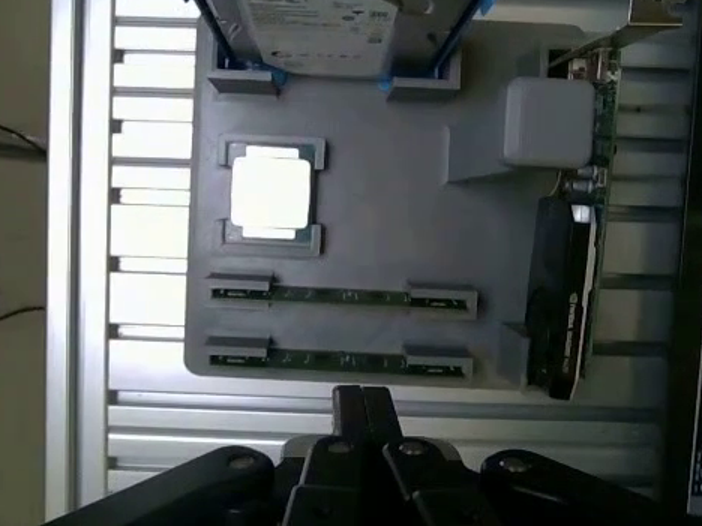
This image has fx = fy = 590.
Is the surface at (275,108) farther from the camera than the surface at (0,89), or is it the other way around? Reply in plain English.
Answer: Looks like the surface at (0,89).
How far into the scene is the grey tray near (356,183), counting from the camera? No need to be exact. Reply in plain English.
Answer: The camera is 33 centimetres from the grey tray near (356,183).
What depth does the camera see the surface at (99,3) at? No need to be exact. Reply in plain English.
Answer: Depth: 32 centimetres.
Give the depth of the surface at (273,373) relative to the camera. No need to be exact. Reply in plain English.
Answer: 34 centimetres or so.
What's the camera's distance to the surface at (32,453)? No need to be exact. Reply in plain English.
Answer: 120 centimetres from the camera.
